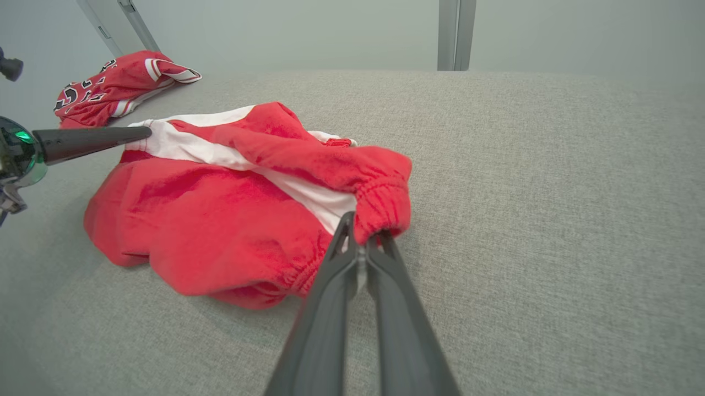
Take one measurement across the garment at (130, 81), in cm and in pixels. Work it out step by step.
Actual span ≈ 18.2 cm
Edge pixels: (58, 116), (171, 62)
Span in pixels = √((171 - 58)² + (116 - 62)²) = 125 px
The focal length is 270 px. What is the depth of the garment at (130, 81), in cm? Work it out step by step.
Depth = focal length × actual span / span in pixels = 270 × 18.2 / 125 = 39.3 cm
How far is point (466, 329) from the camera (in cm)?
13.3
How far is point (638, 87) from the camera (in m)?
0.248
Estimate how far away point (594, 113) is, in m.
0.227
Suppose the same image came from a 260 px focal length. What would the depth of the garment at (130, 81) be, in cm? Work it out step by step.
Depth = focal length × actual span / span in pixels = 260 × 18.2 / 125 = 37.9 cm
